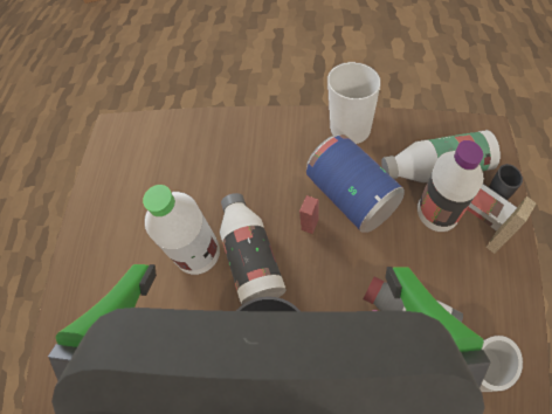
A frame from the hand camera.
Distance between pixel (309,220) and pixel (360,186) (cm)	7
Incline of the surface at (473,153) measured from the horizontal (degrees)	0
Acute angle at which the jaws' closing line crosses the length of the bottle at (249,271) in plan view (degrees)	71
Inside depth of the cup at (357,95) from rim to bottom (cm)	9
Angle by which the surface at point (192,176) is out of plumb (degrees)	90
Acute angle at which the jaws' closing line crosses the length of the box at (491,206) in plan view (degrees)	40
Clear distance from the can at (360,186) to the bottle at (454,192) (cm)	3
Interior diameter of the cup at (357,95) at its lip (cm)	7
